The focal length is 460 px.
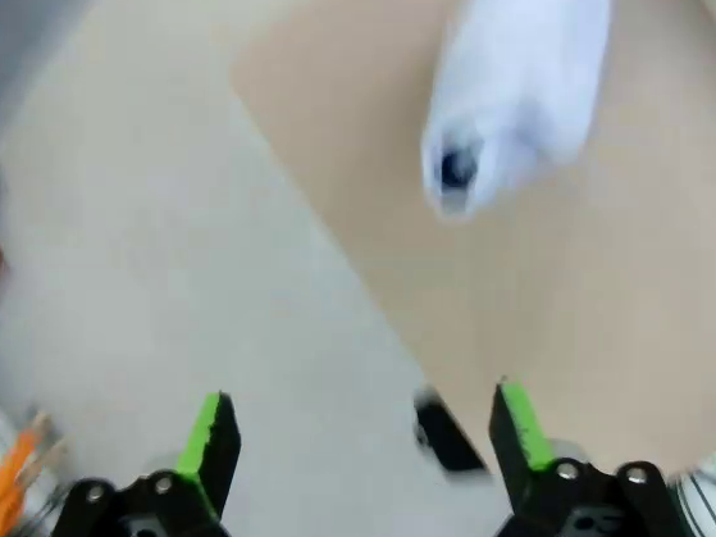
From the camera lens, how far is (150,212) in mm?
1481

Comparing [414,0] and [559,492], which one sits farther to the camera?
[414,0]

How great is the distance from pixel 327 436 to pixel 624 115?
1.54 meters

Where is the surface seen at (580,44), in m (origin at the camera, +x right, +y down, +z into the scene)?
(0.129, -0.130, 0.226)

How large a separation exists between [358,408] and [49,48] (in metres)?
1.81

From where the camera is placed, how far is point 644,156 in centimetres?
29.0

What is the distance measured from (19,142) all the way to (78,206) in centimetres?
48.4

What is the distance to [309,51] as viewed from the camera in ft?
1.10

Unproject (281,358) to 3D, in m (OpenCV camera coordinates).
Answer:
(-0.259, 0.302, 1.533)

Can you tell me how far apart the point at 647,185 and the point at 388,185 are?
20.0 centimetres

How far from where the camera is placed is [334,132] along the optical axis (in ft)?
1.15

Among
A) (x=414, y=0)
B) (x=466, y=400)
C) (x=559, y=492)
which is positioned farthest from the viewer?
(x=466, y=400)

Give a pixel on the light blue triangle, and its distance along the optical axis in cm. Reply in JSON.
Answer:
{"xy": [519, 77], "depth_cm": 16.4}

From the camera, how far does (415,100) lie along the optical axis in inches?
12.83

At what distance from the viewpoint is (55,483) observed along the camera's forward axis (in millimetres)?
2607

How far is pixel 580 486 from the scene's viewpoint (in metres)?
0.09

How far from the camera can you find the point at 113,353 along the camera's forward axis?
71.78 inches

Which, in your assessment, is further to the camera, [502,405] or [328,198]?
[328,198]
